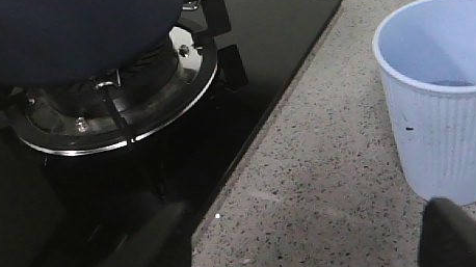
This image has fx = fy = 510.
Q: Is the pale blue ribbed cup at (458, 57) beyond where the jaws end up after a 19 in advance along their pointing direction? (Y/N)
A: N
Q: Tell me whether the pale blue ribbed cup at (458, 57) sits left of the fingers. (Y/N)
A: N
